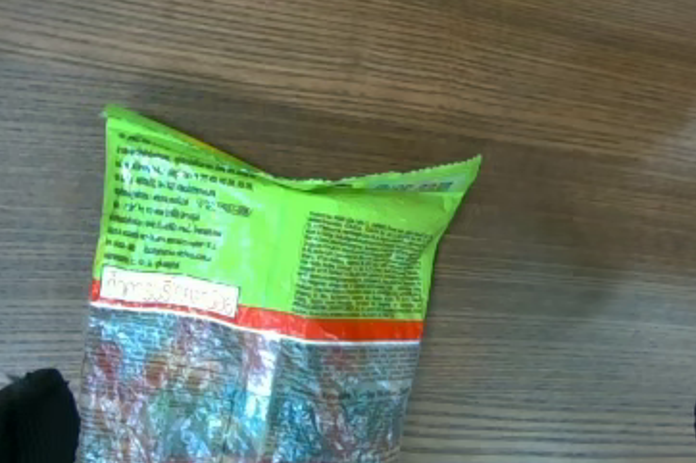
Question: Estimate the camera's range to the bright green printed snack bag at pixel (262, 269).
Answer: ~22.9cm

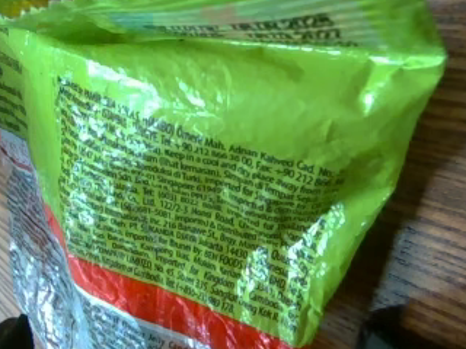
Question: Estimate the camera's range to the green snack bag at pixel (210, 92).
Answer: ~7.6cm

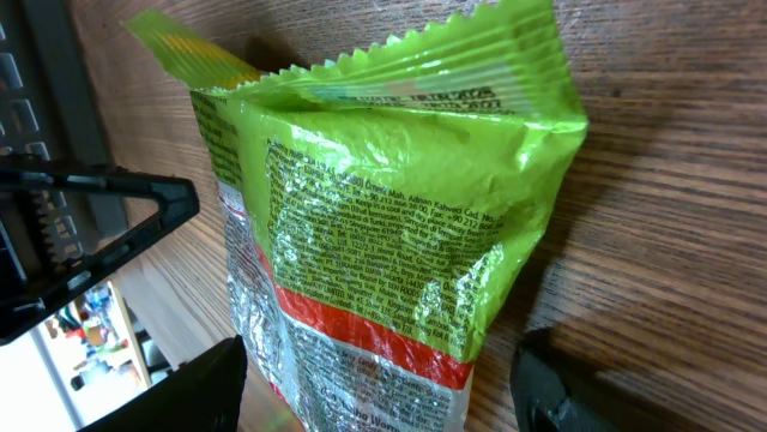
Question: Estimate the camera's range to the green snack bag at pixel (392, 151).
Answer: ~7.6cm

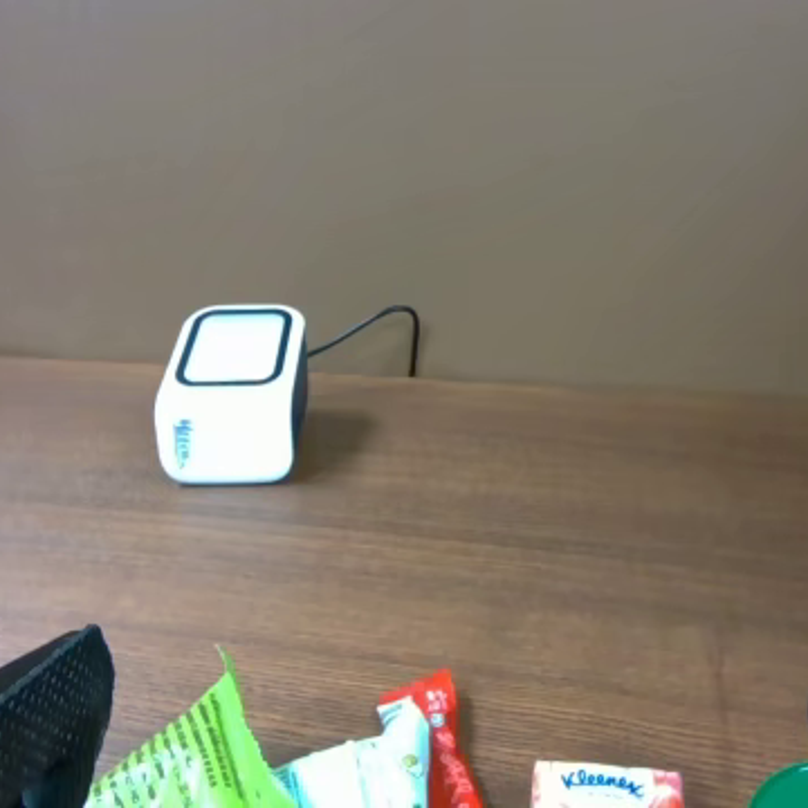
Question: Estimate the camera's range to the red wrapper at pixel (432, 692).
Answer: ~30.3cm

